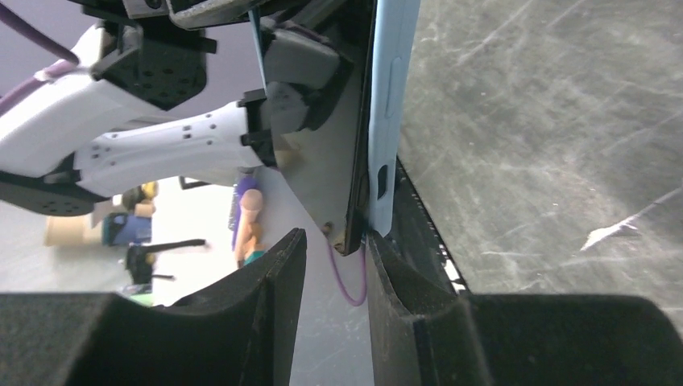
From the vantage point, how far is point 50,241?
2.30m

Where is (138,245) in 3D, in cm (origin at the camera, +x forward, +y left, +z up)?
(248.1, 150.1, -38.9)

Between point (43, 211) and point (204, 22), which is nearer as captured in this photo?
point (204, 22)

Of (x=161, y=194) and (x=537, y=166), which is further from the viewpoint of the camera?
(x=161, y=194)

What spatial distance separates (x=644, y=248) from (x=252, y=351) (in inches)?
9.36

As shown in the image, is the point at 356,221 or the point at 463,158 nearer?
the point at 356,221

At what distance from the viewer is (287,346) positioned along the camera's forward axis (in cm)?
10.6

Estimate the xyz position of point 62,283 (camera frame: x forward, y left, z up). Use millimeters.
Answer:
(2306, 1906, -616)

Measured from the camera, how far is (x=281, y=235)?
691mm

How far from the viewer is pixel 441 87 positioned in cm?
35.0

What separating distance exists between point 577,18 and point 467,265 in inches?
8.22

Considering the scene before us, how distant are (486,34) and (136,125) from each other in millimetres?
365

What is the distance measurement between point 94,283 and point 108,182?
8.418 feet

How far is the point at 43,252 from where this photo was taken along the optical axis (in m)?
2.38

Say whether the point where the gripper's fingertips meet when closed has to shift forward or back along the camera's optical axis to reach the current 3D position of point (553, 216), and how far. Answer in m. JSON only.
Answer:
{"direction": "forward", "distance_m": 0.102}

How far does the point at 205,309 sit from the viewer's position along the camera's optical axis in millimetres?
62

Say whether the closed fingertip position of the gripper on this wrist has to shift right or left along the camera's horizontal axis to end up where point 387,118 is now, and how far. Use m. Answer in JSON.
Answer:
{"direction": "right", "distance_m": 0.019}

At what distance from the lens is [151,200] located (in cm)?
270.8

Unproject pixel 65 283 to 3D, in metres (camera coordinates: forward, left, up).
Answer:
(2.314, 1.891, -0.618)

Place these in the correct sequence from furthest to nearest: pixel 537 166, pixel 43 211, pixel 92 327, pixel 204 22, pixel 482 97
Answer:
pixel 43 211
pixel 482 97
pixel 537 166
pixel 204 22
pixel 92 327

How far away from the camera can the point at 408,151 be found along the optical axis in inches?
15.32

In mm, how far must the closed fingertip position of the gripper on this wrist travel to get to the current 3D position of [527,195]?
188

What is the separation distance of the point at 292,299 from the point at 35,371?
86mm

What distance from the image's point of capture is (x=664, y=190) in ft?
0.65

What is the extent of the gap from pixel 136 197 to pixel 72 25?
8.322 feet

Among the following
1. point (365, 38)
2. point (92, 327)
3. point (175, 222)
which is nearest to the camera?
point (92, 327)

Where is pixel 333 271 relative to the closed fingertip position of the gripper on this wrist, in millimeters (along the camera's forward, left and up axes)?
(361, 15, -98)
